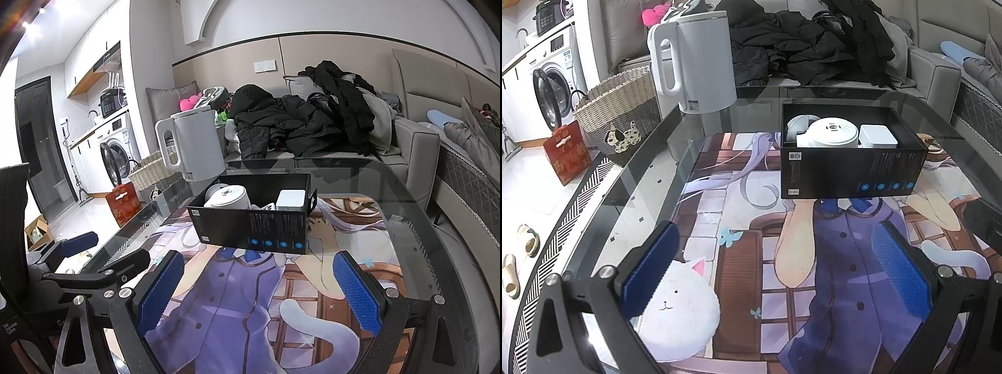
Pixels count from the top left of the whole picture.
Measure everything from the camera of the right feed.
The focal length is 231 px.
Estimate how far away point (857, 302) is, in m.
0.164
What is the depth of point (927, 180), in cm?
29.0
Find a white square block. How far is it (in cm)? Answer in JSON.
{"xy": [877, 137], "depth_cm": 30.7}
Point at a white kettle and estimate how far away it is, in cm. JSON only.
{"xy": [699, 63], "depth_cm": 43.9}
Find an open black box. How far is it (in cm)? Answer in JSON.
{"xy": [853, 168], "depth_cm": 24.5}
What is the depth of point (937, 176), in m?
0.295
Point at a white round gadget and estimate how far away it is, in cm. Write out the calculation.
Pixel: (832, 133)
Opposite edges: (805, 131), (857, 132)
Size in pixels = sqrt((857 - 805)^2 + (132 - 131)^2) = 52 px
True size ≈ 5.9 cm
Distance from the camera = focal length * true size / size in pixels = 231 * 5.9 / 52 = 26.2 cm
